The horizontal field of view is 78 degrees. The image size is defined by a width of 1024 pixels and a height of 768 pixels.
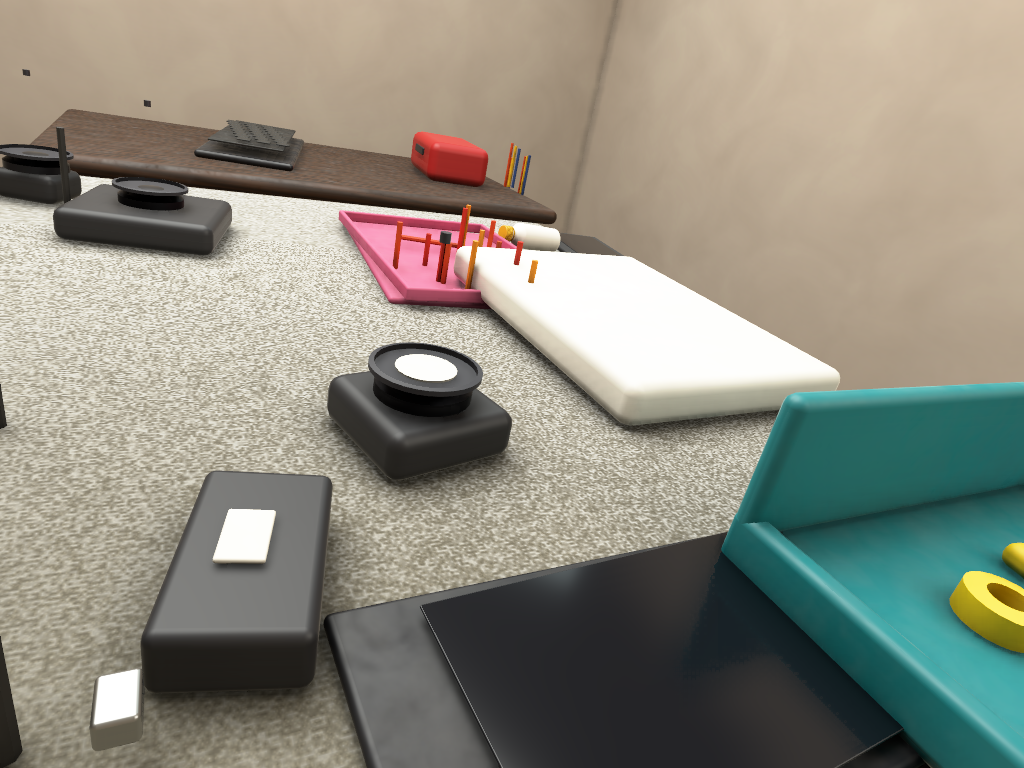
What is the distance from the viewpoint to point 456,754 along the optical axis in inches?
13.37

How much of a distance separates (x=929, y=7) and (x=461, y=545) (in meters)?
2.27

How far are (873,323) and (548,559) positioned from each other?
197.2 centimetres

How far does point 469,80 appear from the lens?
308.4cm

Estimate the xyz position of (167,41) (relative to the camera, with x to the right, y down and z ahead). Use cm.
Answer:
(-136.5, -135.7, 252.5)

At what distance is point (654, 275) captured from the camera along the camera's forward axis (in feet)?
3.89

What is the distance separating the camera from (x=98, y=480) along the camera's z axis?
0.49 m

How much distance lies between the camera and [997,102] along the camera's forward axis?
1750 millimetres

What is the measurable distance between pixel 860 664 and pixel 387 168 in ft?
7.08

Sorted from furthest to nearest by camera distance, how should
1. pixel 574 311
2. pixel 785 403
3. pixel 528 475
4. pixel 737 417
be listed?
1. pixel 574 311
2. pixel 737 417
3. pixel 528 475
4. pixel 785 403

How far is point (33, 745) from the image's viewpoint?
31.3 cm

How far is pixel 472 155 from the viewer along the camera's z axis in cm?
216.4

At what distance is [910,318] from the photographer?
6.473ft

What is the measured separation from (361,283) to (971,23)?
1920 millimetres

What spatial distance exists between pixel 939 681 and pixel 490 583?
28.8 cm

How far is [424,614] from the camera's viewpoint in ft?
1.35

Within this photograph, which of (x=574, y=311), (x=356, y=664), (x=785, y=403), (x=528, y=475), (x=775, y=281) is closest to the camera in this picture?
(x=356, y=664)

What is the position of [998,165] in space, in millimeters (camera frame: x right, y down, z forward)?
(1337, -601, 1752)

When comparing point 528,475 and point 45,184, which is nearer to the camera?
point 528,475

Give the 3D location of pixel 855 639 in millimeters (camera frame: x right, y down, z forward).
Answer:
(232, 173, 431)

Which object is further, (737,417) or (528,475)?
(737,417)

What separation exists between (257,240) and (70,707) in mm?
956
